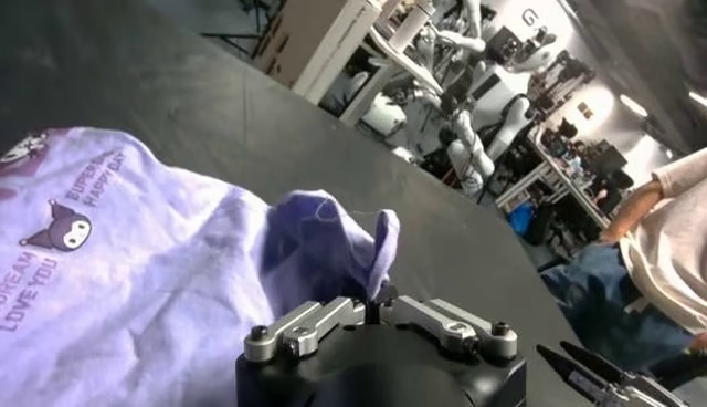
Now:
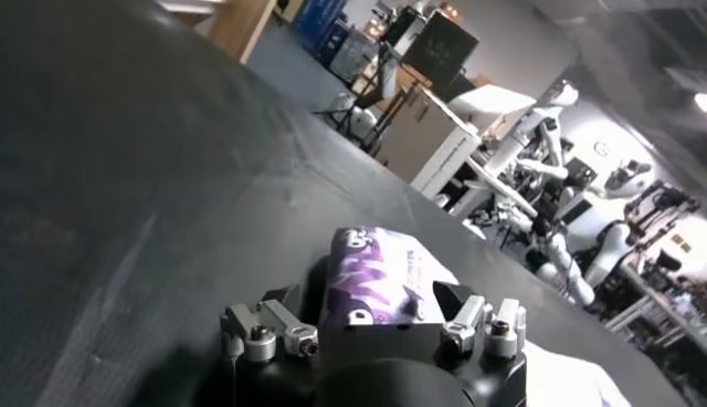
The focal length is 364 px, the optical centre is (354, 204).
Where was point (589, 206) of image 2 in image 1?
[497, 80]
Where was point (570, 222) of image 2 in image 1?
[479, 98]
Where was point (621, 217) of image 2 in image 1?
[524, 90]
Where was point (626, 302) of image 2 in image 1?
[529, 168]
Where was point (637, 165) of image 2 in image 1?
[544, 35]
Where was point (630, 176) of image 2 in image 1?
[536, 47]
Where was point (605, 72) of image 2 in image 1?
out of view
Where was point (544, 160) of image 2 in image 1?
[466, 31]
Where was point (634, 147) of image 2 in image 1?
[559, 14]
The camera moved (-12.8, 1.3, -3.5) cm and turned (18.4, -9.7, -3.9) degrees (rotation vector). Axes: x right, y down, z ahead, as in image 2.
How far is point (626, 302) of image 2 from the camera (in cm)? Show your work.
In image 1: (529, 168)
Lens distortion: small
Corrected for the turn = (529, 168) rotated by (-18.4, 9.7, 3.9) degrees = (617, 305)
Disparity in x = 617 - 626 = -9 px, too small to triangulate
Depth by eye ≈ 355.9 cm
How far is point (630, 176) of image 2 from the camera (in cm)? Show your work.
In image 1: (536, 47)
Lens distortion: small
Corrected for the turn = (536, 47) rotated by (-18.4, 9.7, 3.9) degrees = (609, 178)
Disparity in x = 609 - 630 = -21 px
Pixels from centre = 609 - 354 = 255 px
Depth = (focal length · move right - pixels from centre · move ahead) / disparity = (364 · (-12.8) - 255 · (-3.5)) / (-21) = (-4659.2 - (-892.5)) / (-21) = -3766.7 / (-21) = 179.4 cm
